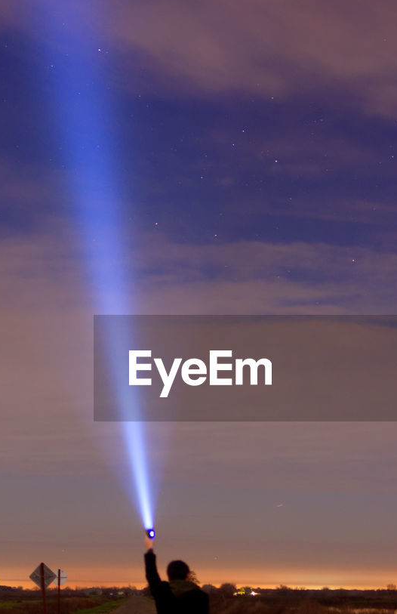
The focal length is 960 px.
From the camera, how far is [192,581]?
10.1 meters

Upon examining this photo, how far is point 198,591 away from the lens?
1004 centimetres

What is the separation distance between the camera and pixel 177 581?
9.99m

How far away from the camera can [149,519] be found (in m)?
9.49

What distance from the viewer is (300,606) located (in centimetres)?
5079
